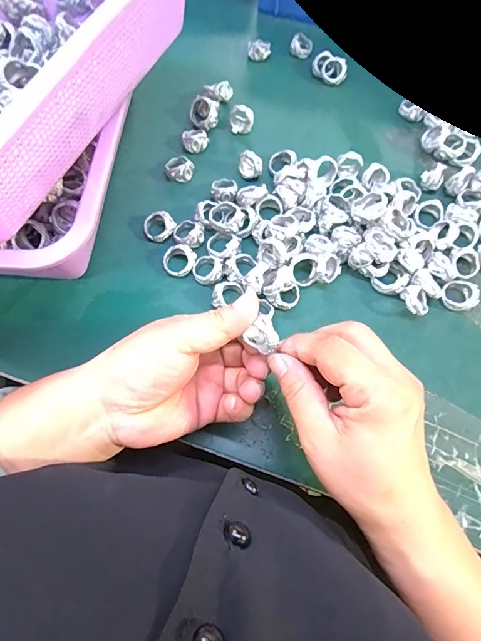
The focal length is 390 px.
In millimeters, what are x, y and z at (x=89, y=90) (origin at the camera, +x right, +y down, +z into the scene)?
(-94, -144, 242)

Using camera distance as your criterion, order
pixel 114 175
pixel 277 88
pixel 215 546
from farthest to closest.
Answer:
1. pixel 277 88
2. pixel 114 175
3. pixel 215 546

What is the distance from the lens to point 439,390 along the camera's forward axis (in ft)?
0.99

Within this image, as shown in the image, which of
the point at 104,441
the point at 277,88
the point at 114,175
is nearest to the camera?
the point at 104,441

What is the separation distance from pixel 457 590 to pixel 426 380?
0.15m

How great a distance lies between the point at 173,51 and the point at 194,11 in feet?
0.24

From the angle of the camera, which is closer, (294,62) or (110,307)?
(110,307)

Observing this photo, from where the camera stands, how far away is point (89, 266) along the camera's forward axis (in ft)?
1.10

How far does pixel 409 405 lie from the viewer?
185 mm

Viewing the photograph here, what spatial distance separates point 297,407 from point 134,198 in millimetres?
258

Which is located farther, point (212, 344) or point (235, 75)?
point (235, 75)

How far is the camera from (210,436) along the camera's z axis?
28.6cm

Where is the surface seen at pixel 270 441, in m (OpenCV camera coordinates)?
(0.022, 0.089, 0.287)

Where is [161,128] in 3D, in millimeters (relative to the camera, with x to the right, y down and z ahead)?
(-81, -198, 399)

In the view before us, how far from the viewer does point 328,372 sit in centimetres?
20.2

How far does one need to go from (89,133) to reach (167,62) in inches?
8.83

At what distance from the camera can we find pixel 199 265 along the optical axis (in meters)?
0.34

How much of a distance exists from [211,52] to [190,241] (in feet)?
0.86

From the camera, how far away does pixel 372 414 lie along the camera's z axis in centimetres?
18.6

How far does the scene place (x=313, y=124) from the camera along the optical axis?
41.2 cm

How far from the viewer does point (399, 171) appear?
1.260ft

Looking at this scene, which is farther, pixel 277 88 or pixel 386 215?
pixel 277 88

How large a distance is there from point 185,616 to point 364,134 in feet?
1.41
